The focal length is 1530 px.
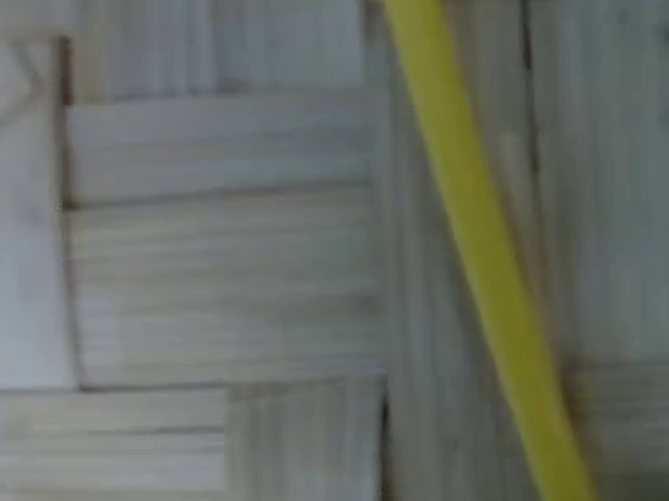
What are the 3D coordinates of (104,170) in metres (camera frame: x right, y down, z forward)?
(-0.018, -0.007, 0.131)

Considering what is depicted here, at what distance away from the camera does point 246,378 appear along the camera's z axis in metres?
0.13

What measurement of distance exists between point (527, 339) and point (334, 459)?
0.02 meters

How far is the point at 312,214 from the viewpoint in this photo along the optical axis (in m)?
0.13

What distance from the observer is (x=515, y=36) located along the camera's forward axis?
4.80 inches

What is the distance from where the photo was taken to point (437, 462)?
0.12 meters

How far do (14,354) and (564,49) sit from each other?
0.170 feet

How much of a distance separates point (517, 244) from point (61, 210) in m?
0.04

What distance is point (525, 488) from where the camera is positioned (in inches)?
4.82

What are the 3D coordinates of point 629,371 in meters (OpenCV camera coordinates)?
(0.023, 0.010, 0.120)

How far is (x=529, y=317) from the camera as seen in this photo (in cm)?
12.1

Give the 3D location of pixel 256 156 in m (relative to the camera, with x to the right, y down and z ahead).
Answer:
(-0.006, -0.008, 0.127)

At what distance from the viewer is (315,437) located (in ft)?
0.41

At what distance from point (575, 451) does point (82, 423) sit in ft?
0.13

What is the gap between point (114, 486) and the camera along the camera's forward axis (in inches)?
5.14

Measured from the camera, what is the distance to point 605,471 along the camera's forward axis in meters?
0.12

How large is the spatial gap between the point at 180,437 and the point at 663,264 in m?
0.04

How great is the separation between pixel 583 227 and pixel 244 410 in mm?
31
